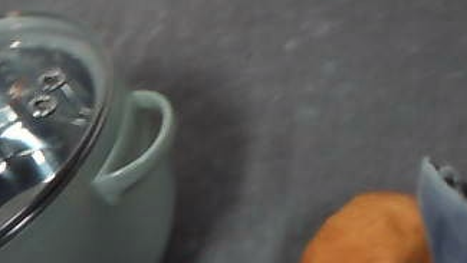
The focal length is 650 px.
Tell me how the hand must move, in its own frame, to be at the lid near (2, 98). 6.2 in left; 5.1 in down; 12.5 in forward.
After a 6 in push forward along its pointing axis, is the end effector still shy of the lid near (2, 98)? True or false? True.
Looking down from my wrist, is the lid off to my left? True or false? True.
